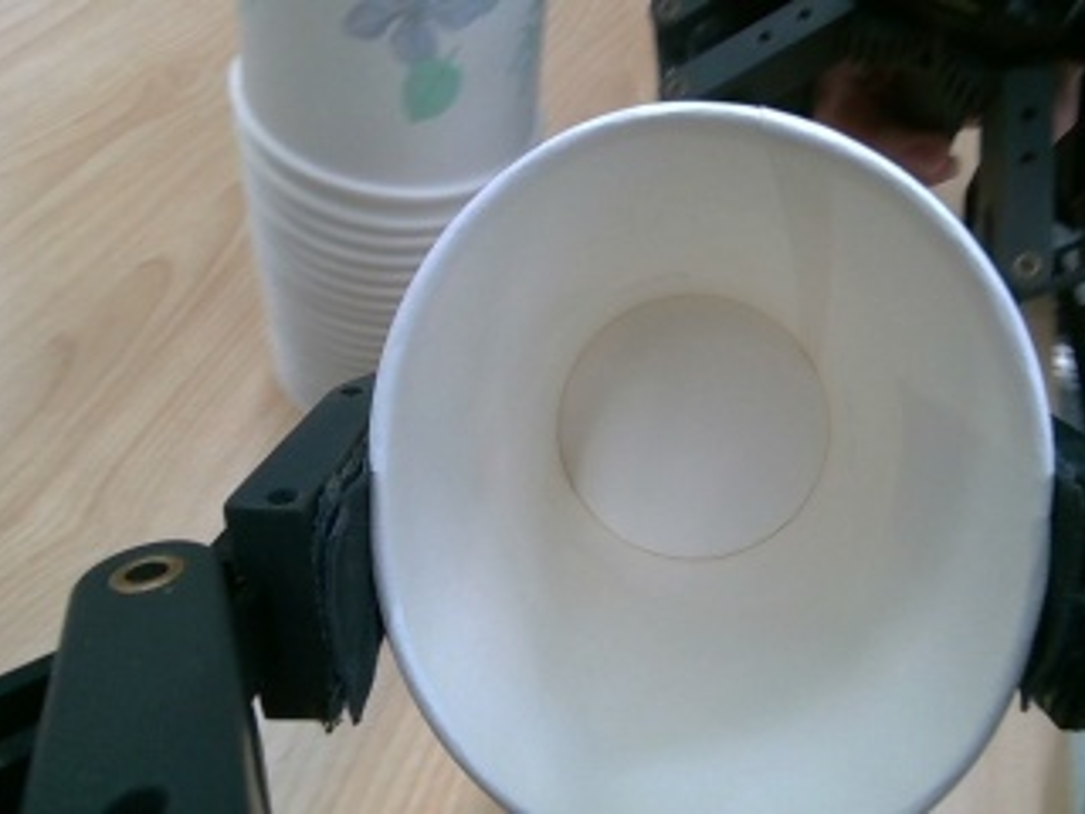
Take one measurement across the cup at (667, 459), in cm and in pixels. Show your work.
True span ≈ 6.9 cm
Edges: (371, 459), (1049, 459)
Span in pixels = 1049 − 371 = 678 px
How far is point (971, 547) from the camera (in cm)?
8.0
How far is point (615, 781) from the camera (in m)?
0.080
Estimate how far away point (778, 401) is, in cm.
11.2
